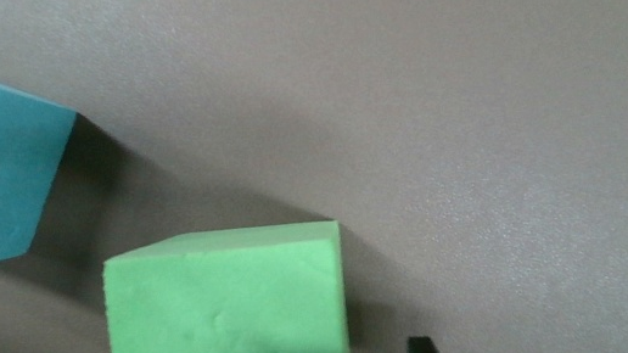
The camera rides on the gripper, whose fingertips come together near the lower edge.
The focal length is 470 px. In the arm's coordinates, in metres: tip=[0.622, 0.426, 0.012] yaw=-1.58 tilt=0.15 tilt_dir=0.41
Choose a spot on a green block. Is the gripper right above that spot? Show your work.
Green block: at (230, 349)
Spot straight below the gripper: (281, 347)
Gap right in the picture ≈ -0.006 m
Gap up in the picture ≈ 0.016 m
Picture right, in the arm's axes = (cos(yaw), sin(yaw)) = (cos(-1.58), sin(-1.58)) = (-0.009, -1.000)
Picture up, in the arm's axes = (-sin(yaw), cos(yaw)) = (1.000, -0.009)
Move = gap right × picture right + gap up × picture up = -0.006 × (-0.009, -1.000) + 0.016 × (1.000, -0.009) = (0.016, 0.006) m
Goal = tip + move = (0.622, 0.426) + (0.016, 0.006) = (0.638, 0.432) m
Length of the move = √(0.016² + 0.006²) = 0.017 m
Lined up (within 0.02 m)? 0.017 < 0.02, so yes
